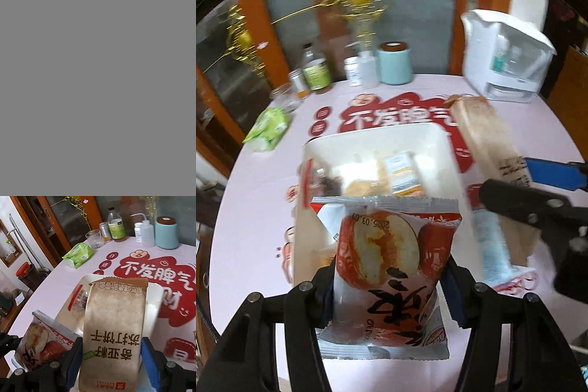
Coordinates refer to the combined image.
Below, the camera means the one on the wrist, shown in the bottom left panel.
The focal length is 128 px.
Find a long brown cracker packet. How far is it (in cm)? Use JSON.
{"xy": [114, 325], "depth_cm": 11.2}
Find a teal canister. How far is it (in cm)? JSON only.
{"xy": [166, 232], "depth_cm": 42.7}
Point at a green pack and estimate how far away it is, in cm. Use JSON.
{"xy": [78, 254], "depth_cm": 56.9}
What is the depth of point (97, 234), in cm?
57.6
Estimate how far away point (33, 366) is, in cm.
11.7
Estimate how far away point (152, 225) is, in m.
0.456
